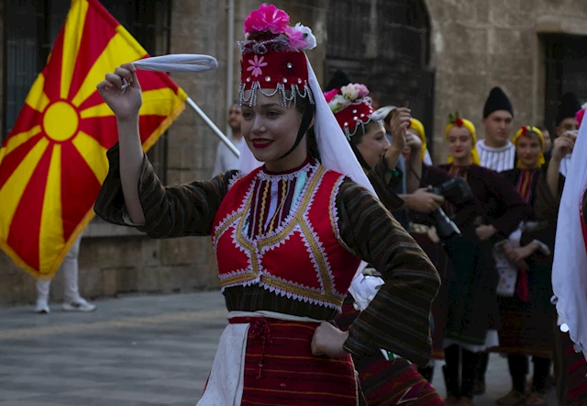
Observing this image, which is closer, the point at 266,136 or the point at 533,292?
the point at 266,136

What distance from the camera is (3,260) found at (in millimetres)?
13368

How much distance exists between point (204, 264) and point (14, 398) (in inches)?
292

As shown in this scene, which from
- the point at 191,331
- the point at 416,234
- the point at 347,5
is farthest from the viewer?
the point at 347,5

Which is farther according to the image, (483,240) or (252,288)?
(483,240)

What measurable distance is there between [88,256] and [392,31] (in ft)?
20.6

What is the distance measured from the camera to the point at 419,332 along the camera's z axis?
369 cm

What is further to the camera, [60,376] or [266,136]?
[60,376]

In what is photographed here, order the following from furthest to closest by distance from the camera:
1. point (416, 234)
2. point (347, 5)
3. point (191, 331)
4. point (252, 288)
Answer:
point (347, 5), point (191, 331), point (416, 234), point (252, 288)

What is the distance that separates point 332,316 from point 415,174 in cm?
450

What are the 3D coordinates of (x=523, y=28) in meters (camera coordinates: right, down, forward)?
(3.51, -2.67, 21.20)

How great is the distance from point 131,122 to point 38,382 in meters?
5.57

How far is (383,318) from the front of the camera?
367 centimetres

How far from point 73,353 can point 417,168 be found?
11.5 feet

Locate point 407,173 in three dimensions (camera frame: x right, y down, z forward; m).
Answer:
(0.69, -0.18, 8.36)

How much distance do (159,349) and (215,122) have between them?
5.62 meters

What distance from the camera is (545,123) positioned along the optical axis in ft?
71.3

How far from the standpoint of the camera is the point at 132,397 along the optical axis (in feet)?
28.3

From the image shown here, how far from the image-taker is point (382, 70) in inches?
729

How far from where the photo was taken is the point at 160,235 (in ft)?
13.2

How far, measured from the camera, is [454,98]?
777 inches

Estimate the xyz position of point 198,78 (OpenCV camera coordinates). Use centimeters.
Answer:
(-107, -140, 1562)

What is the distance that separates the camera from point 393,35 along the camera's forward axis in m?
18.8
